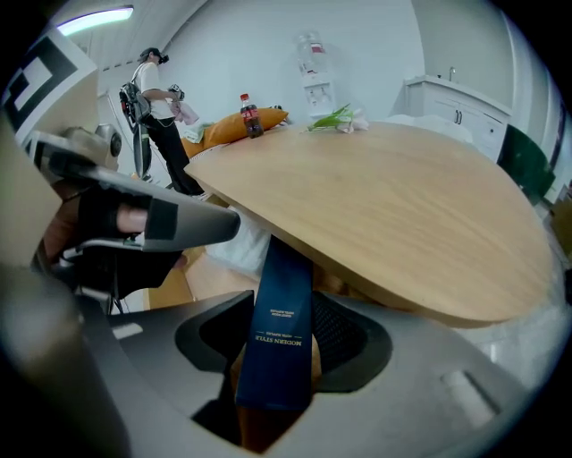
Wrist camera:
nearer to lens (the flat dark blue box at (x=288, y=286) / the spot at pixel (x=200, y=137)):
the flat dark blue box at (x=288, y=286)
the spot at pixel (x=343, y=113) z distance from camera:
20.4 cm
the spot at pixel (x=213, y=216) distance to camera:
8.1 cm
camera depth of the spot at pixel (x=286, y=122):
133.9 cm
the spot at pixel (x=325, y=118) distance from viewpoint:
22.3 cm
nearest pick (the spot at pixel (x=198, y=167), the spot at pixel (x=242, y=131)):
the spot at pixel (x=198, y=167)
